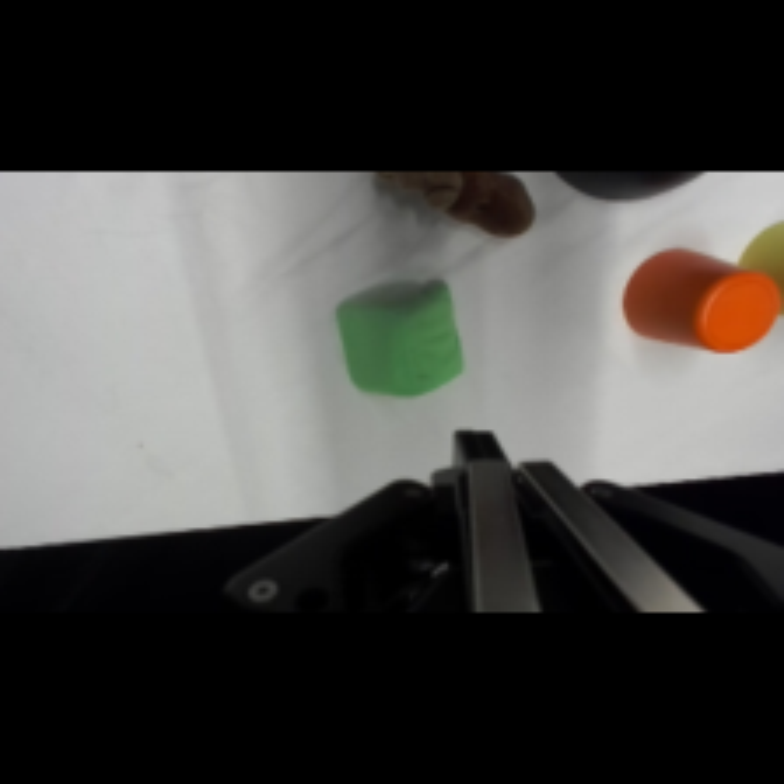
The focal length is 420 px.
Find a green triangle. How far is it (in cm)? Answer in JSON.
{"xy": [400, 341], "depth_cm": 32.1}
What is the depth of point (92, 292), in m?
0.356
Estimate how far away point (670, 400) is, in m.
0.404
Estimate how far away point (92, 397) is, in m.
0.389
